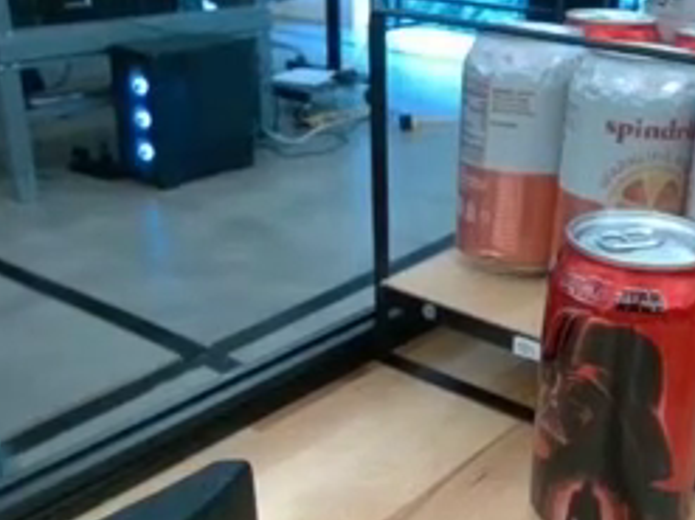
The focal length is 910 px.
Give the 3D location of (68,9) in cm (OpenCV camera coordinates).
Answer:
(-89.0, -80.9, 321.5)

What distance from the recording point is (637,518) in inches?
12.63

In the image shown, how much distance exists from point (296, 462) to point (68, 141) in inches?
139.85

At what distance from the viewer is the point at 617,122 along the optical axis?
1.249ft

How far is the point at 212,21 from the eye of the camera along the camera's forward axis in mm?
3433

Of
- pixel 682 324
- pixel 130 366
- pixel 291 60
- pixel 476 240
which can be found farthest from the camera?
pixel 291 60

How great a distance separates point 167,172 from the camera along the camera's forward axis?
3.278 m

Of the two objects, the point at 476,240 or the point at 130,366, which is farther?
the point at 130,366

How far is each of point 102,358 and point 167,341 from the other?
0.490 feet

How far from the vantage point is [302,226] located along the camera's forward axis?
291.4 centimetres

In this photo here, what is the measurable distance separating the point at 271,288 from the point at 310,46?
201.8 centimetres

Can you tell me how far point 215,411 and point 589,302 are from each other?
18.4 centimetres

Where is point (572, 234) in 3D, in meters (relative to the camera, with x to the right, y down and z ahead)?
(0.079, -0.009, 0.314)

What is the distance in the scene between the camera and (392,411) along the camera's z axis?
0.425 metres

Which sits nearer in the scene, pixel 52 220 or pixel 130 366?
pixel 130 366

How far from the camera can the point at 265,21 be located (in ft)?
11.642

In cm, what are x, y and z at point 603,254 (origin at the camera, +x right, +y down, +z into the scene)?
(8.6, -0.2, 29.9)

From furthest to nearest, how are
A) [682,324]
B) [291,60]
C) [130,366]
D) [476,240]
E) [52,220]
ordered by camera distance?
[291,60], [52,220], [130,366], [476,240], [682,324]

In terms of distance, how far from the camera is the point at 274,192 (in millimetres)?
3245

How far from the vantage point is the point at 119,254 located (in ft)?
8.988

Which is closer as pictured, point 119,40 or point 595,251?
point 595,251

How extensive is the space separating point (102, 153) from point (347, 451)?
333.9 cm

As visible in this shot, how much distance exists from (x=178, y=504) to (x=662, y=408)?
9.71 inches
